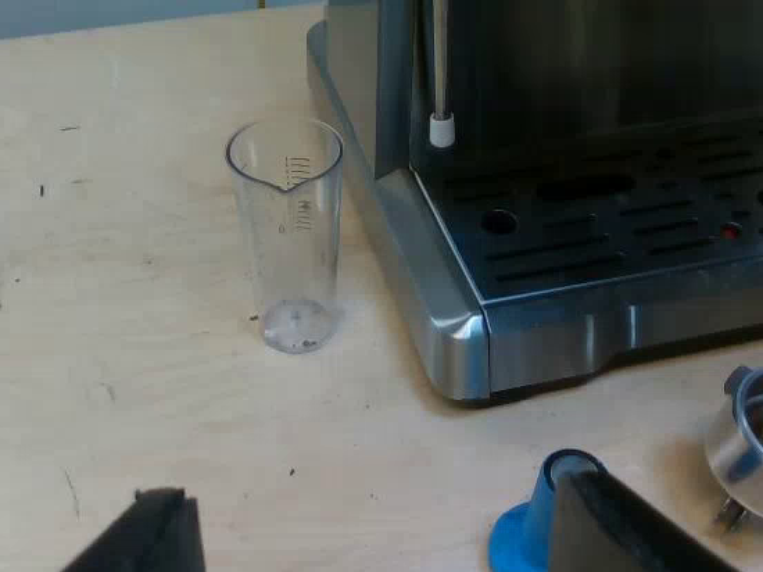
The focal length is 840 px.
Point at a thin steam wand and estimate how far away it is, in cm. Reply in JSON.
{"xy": [437, 68], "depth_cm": 40.6}
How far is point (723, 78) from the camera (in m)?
0.474
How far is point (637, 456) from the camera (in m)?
0.400
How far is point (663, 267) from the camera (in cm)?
40.6
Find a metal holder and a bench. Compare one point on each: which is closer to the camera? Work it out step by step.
Metal holder: at (755, 442), depth ≈ 32.7 cm
Bench: at (52, 363), depth ≈ 43.8 cm
Comparison: 32.7 < 43.8
Answer: metal holder
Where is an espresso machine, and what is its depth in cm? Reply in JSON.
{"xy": [551, 299], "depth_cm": 39.2}
